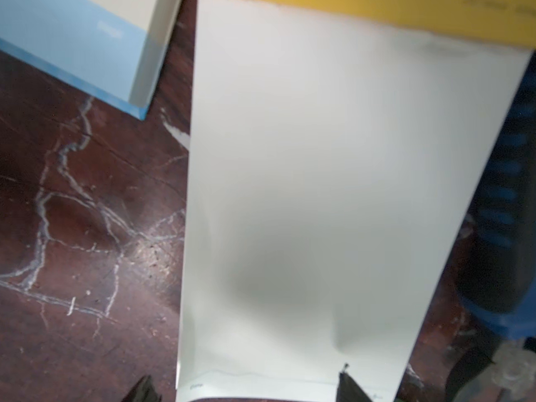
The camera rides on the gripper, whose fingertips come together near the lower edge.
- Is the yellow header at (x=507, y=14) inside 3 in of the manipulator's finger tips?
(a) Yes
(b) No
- b
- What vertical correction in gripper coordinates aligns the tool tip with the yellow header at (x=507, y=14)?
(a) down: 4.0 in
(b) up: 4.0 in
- b
